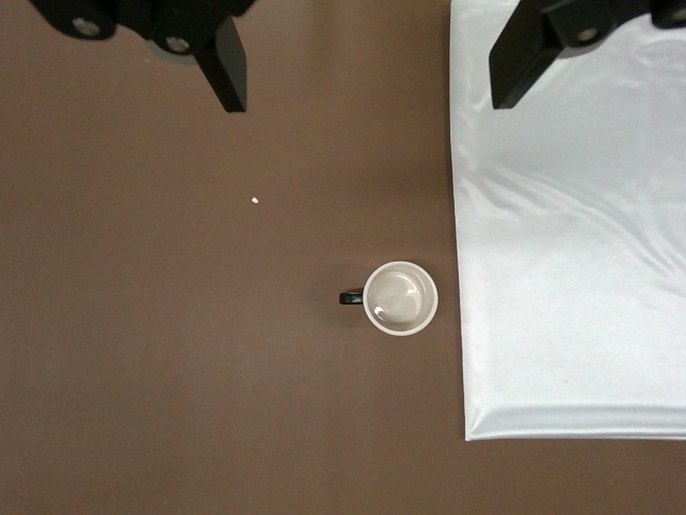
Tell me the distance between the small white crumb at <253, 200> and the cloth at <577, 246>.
Roughly 492 millimetres.

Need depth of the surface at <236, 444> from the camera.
Roughly 595 millimetres.

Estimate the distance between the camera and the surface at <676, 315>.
Roughly 603 millimetres.

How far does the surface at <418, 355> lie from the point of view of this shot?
Roughly 605 millimetres.

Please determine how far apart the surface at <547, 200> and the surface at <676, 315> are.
Roughly 251 millimetres.

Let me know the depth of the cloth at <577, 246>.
Roughly 616 millimetres.

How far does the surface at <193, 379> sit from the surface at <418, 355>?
Roughly 331 millimetres.

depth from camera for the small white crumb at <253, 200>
Roughly 633 millimetres.

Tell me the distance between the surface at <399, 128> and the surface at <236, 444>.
Roughly 530 millimetres.

